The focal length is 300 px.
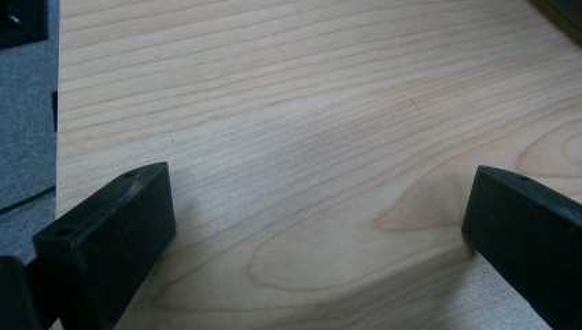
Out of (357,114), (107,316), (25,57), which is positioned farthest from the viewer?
(25,57)

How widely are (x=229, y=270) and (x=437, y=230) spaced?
67 mm

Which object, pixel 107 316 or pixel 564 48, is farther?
pixel 564 48

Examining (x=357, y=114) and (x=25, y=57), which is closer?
(x=357, y=114)

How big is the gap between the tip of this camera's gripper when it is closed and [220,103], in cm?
4.9

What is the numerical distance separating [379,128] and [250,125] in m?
0.049

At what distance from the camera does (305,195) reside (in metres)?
0.101

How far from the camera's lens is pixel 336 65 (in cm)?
12.6

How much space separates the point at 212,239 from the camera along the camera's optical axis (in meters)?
0.095

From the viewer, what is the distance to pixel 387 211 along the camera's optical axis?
0.325ft

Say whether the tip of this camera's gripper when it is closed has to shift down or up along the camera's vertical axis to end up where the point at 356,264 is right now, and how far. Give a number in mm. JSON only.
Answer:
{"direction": "down", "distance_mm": 23}

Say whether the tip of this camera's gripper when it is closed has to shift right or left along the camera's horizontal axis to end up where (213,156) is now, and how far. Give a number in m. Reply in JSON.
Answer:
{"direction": "left", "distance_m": 0.038}

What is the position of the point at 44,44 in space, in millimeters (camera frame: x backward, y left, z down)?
(-929, 774, -378)

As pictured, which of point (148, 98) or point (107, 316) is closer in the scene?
point (107, 316)

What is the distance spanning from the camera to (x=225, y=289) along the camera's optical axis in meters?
0.089

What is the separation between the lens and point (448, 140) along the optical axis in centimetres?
11.0

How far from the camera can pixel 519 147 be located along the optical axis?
0.358 ft

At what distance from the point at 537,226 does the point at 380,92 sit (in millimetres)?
72

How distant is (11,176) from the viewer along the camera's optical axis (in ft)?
2.440

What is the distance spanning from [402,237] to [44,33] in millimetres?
1245

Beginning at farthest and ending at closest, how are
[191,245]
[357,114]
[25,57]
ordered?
[25,57] > [357,114] > [191,245]

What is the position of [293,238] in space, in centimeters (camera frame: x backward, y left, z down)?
(-9.5, -0.1, 2.3)

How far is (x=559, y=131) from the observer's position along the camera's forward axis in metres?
0.112

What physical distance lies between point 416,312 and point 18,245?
91.2cm

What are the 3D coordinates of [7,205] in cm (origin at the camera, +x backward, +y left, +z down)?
(-71.2, 68.2, 9.7)

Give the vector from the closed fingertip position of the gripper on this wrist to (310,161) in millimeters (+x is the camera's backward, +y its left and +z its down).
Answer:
(7, 3, -9)

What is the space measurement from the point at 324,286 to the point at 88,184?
86 mm
